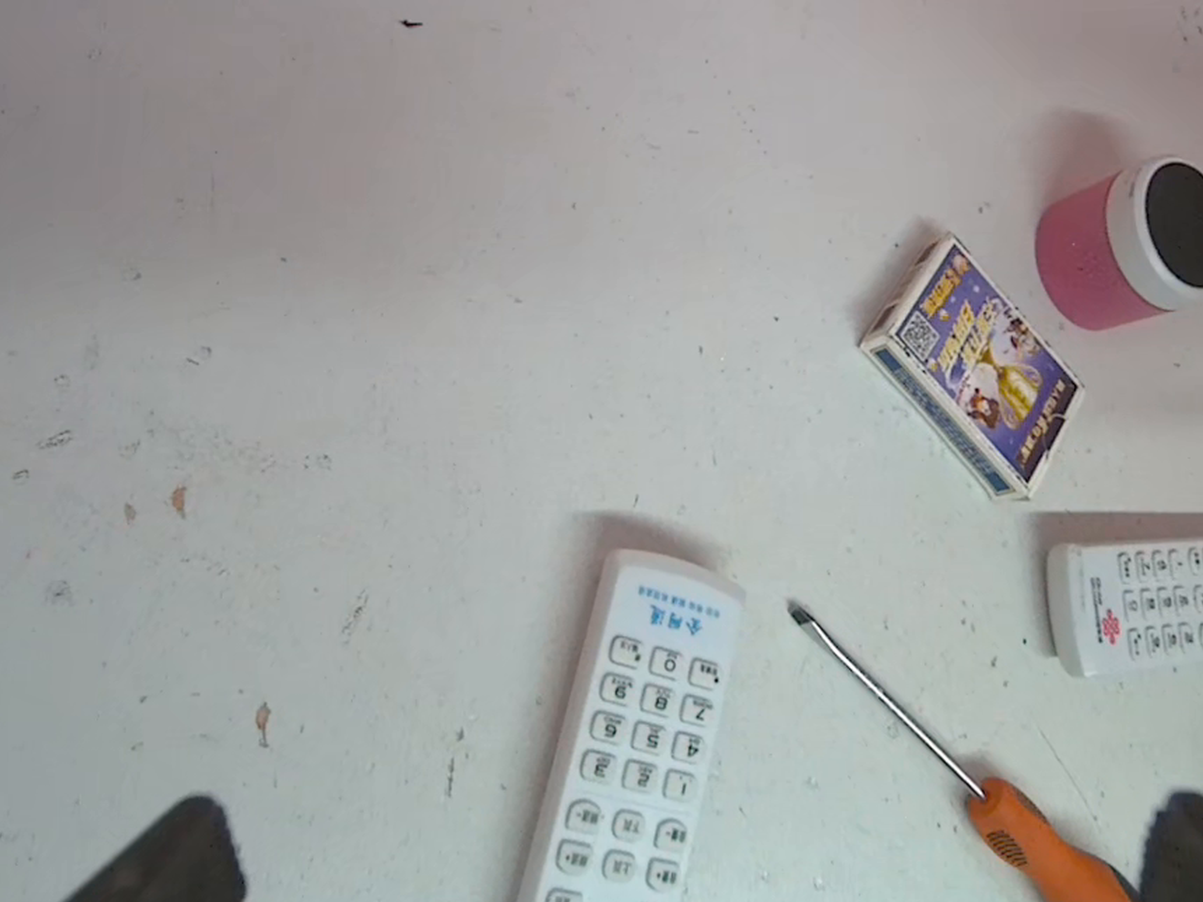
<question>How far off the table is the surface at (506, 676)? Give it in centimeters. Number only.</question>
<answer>0.0</answer>
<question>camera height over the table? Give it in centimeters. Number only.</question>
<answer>30.8</answer>
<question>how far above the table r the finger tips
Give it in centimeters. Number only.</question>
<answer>21.4</answer>
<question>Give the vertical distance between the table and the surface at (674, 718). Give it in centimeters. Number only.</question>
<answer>2.2</answer>
